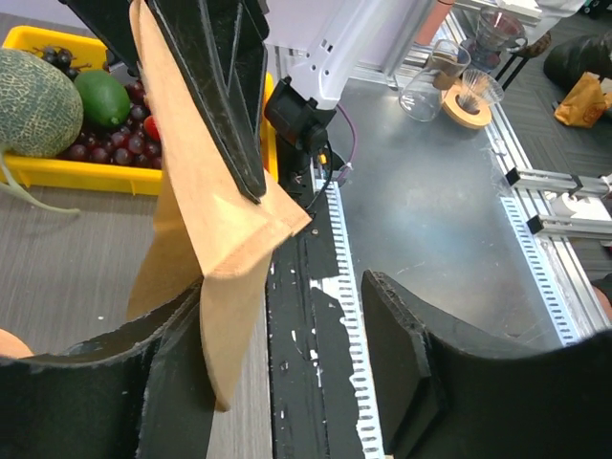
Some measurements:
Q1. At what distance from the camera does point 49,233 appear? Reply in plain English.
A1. About 0.450 meters from the camera.

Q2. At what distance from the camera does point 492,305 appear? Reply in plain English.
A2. About 0.582 meters from the camera.

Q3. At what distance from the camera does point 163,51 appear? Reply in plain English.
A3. About 0.115 meters from the camera.

